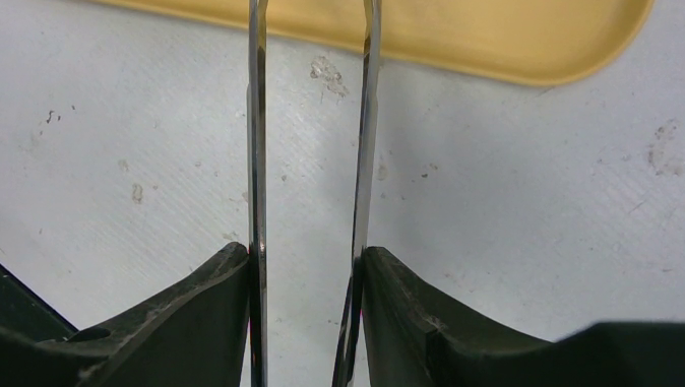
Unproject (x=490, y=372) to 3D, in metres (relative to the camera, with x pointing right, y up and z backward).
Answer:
(0.015, -0.018, -0.046)

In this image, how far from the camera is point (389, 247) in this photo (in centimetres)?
22.7

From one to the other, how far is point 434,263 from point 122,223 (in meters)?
0.173

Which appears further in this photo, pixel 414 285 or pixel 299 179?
pixel 299 179

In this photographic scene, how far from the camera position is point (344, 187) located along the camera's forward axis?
0.723ft

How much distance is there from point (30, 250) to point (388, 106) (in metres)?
0.230

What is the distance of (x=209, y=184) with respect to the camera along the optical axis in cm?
22.9

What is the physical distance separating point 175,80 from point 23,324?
7.70 inches

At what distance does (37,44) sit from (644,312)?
0.333 m

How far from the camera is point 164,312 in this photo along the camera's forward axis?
80mm

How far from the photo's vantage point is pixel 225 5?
198mm

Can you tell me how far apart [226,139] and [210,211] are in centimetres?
4.1

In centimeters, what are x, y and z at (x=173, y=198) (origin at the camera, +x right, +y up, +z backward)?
(-9.2, -0.3, -23.4)

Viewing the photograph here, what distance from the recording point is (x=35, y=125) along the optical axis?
230mm

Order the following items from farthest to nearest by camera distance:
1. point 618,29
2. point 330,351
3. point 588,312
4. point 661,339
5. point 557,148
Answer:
1. point 330,351
2. point 588,312
3. point 557,148
4. point 618,29
5. point 661,339

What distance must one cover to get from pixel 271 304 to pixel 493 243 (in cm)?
12.2

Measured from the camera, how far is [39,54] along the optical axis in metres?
0.218

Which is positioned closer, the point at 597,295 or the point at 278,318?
the point at 597,295

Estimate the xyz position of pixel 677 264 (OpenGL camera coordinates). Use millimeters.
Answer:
(155, -33, -213)

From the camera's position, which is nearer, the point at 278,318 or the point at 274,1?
the point at 274,1

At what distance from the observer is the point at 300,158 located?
21.9 cm

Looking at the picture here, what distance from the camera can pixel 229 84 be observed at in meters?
0.211

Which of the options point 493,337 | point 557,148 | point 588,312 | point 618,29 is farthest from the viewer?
point 588,312
